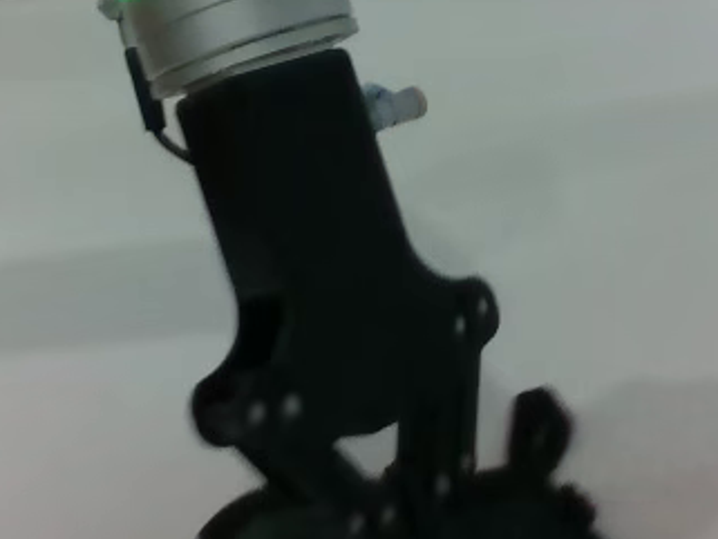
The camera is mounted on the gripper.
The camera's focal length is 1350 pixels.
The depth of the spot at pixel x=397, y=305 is 31.1 centimeters.
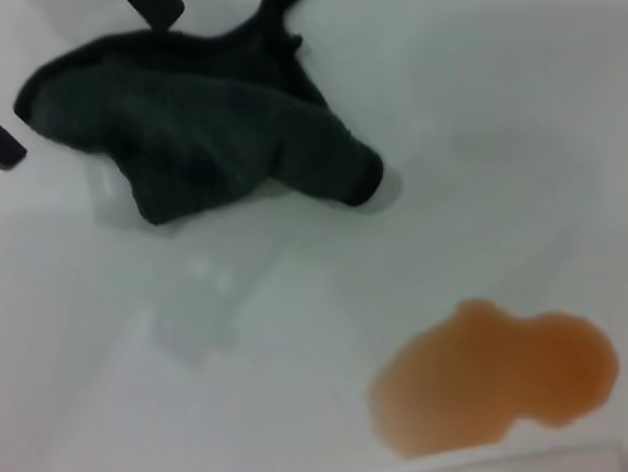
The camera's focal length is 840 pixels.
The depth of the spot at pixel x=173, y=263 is 31.2 centimeters.
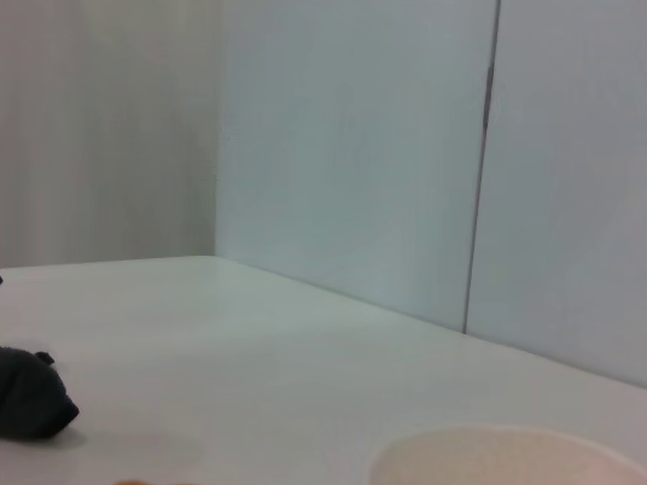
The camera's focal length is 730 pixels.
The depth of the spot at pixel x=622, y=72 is 48.9 centimeters.
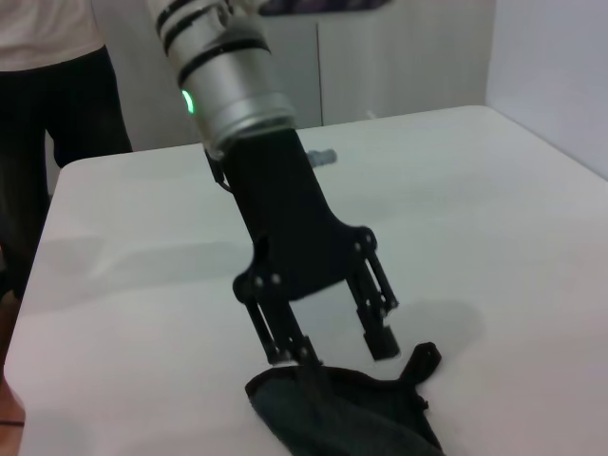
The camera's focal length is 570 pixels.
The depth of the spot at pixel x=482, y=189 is 60.7 centimeters.
